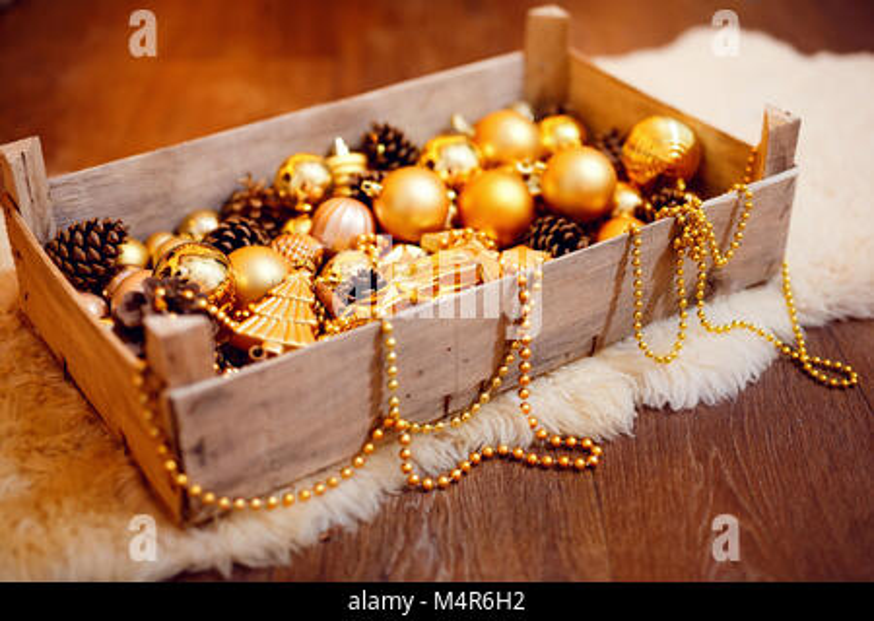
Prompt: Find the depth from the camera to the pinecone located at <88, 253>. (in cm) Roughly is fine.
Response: 104 cm.

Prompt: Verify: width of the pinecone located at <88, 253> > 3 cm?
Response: Yep.

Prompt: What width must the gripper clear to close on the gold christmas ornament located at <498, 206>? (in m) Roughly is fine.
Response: 0.06 m.

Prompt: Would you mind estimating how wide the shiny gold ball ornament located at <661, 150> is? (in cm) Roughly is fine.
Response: 7 cm.

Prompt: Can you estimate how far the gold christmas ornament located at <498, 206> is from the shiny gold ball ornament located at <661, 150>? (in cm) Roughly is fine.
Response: 15 cm.

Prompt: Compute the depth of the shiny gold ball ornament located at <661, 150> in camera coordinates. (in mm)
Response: 1159 mm.

